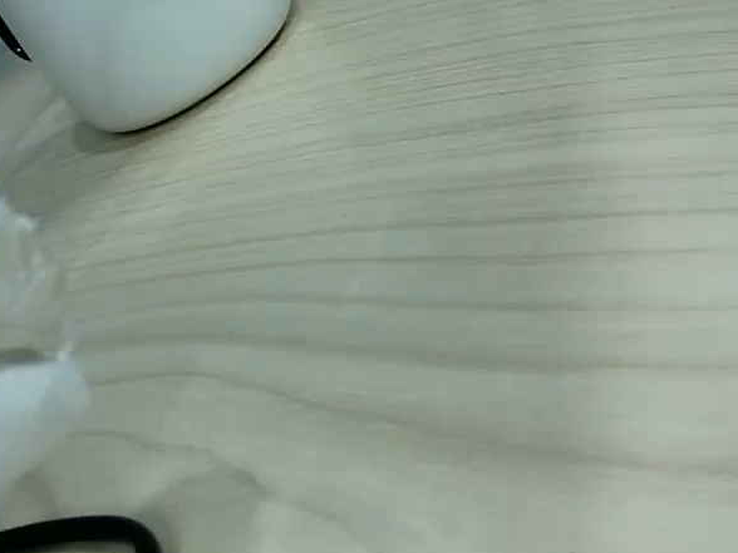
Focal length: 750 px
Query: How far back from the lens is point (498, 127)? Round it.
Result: 0.12 meters.
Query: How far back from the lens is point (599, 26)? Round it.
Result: 0.13 meters.
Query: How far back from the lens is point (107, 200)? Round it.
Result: 0.17 meters.
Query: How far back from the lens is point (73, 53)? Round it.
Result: 0.16 meters.
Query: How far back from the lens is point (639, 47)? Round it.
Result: 0.12 meters.
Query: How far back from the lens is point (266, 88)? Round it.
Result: 0.17 meters.
